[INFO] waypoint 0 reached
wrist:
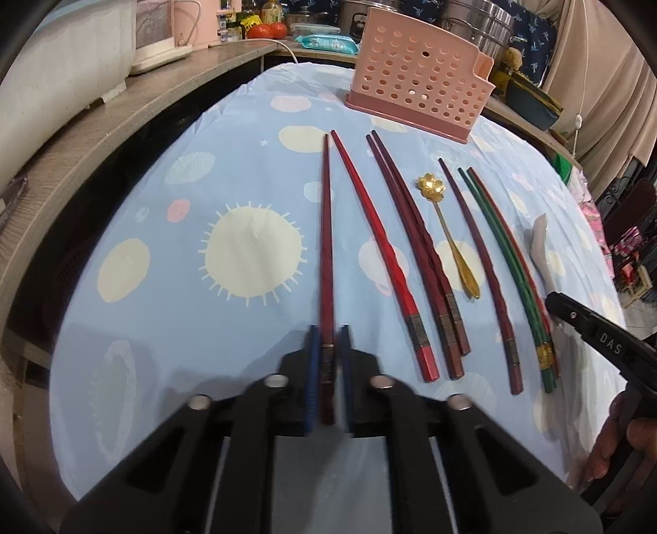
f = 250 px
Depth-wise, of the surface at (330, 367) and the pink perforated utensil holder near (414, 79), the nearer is the surface at (330, 367).
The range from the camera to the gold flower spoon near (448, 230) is 186 mm.
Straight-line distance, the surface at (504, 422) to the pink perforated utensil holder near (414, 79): 350 mm.
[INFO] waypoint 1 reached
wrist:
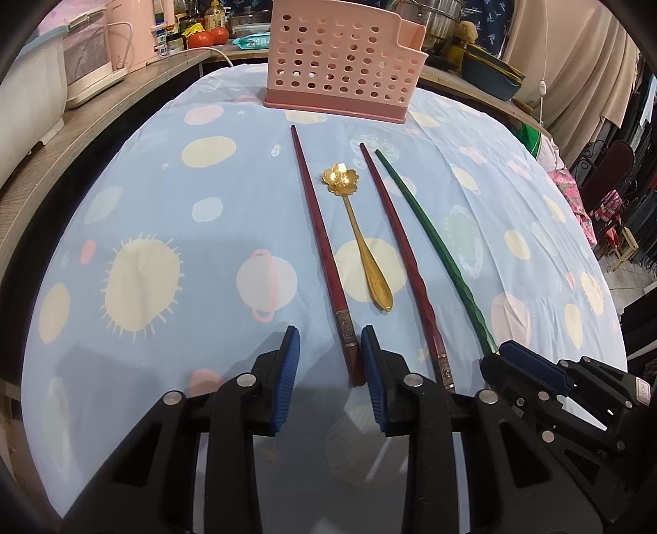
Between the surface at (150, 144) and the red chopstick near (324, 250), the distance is 226 mm.
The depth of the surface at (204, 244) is 144 mm.
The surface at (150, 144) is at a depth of 196 mm.
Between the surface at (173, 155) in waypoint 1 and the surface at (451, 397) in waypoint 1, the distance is 267 mm.
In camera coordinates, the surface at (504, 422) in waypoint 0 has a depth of 108 mm.
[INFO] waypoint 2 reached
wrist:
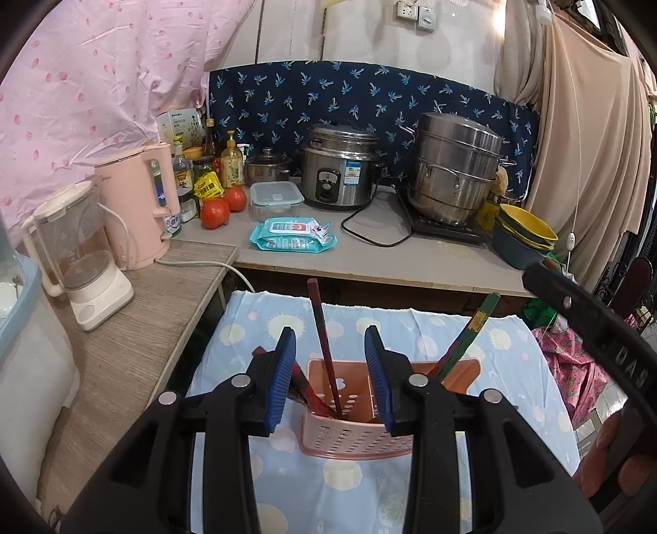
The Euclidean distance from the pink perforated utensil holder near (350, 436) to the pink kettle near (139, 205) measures 516 mm.
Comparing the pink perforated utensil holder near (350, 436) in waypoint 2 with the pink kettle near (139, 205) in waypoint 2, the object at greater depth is the pink kettle.
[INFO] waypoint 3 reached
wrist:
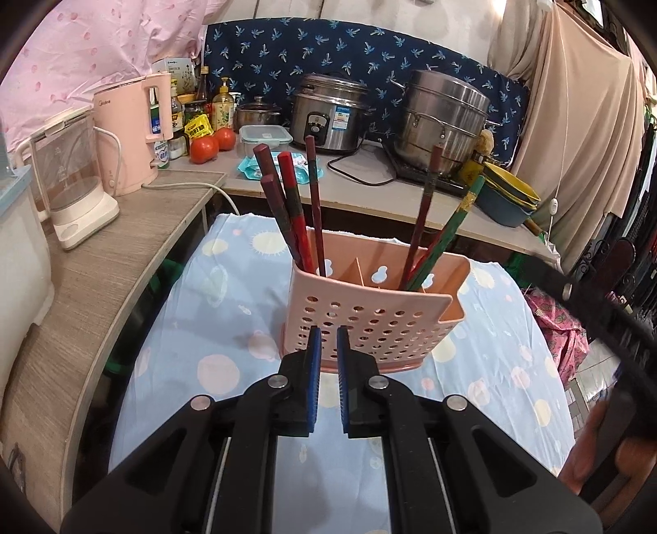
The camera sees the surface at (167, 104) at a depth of 344 mm.
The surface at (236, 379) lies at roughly 242 mm from the camera.
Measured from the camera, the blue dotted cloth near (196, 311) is 290 mm away.
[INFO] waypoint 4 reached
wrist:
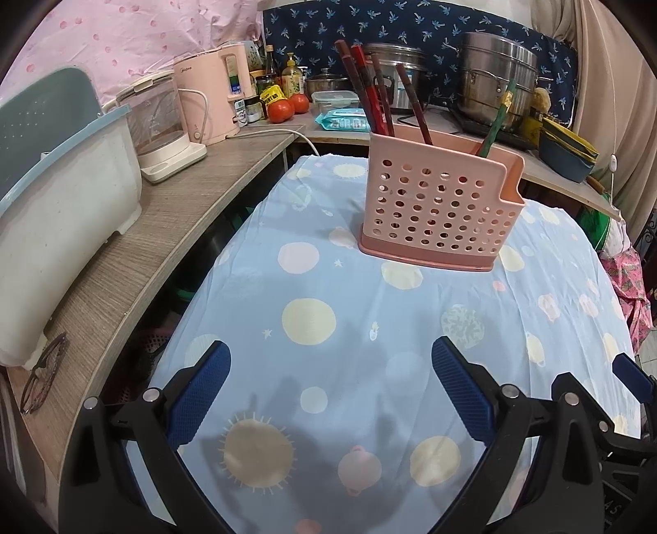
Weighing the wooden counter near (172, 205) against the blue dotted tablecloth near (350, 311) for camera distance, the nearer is the blue dotted tablecloth.
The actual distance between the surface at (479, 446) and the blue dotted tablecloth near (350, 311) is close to 187 mm.
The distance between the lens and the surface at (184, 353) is 216 mm.
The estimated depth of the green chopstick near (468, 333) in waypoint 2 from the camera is 200 mm.
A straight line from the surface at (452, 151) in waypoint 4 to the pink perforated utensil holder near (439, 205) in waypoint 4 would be 60 mm long.
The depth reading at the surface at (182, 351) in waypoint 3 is 246 mm.
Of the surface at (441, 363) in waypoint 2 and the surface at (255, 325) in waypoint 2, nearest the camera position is the surface at (441, 363) in waypoint 2.
